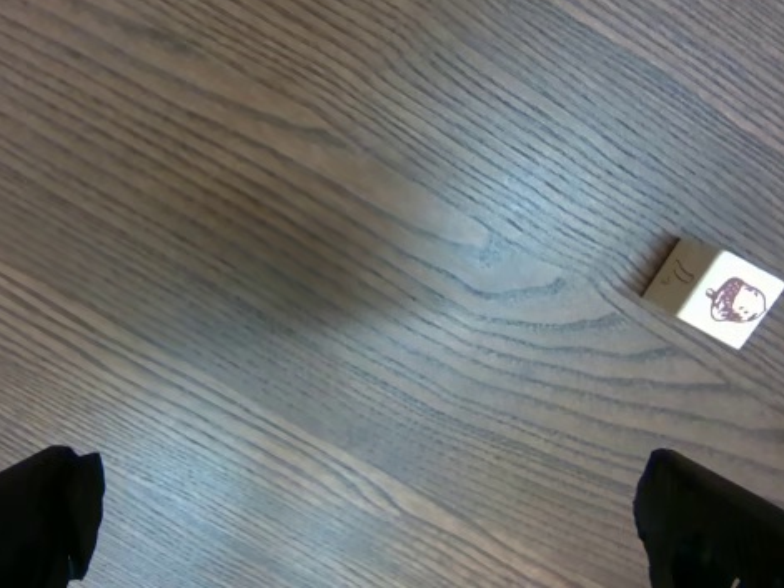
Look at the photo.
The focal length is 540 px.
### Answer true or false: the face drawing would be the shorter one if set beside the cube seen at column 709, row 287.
True.

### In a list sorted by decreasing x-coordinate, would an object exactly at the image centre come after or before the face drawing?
After.

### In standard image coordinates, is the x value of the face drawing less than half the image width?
No.

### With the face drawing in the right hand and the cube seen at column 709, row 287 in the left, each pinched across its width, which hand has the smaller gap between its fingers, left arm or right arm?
Right arm.

